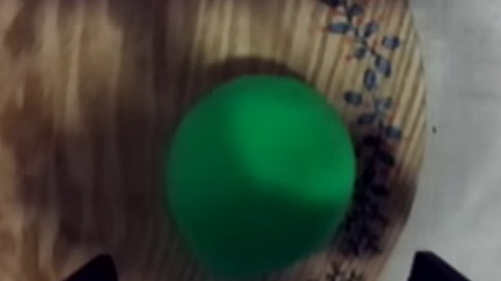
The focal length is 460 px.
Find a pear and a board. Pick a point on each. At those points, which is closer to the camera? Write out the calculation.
Pear: at (259, 175), depth ≈ 12.5 cm
Board: at (16, 126), depth ≈ 17.1 cm
Depths: 12.5 < 17.1
Closer to the camera: pear
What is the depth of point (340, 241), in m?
0.186
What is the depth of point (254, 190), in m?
0.126
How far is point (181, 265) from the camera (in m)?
0.192
